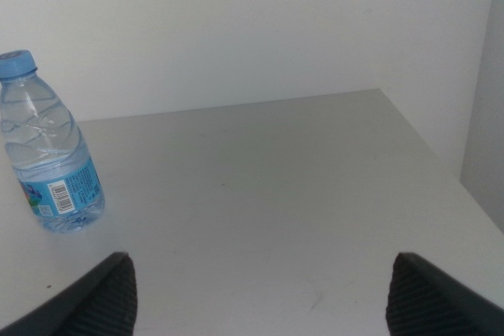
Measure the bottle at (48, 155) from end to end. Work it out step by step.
True size ≈ 16.5 cm
Opposite edges: (8, 53), (78, 229)
Size in pixels = sqrt((78 - 8)^2 + (229 - 53)^2) = 189 px
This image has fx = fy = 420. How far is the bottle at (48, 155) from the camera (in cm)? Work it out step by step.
Distance = focal length * true size / size in pixels = 420 * 16.5 / 189 = 36.7 cm
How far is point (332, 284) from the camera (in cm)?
31.6
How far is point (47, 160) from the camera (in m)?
0.361
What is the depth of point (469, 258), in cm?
32.4
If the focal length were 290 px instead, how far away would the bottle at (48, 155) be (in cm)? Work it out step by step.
Distance = focal length * true size / size in pixels = 290 * 16.5 / 189 = 25.3 cm
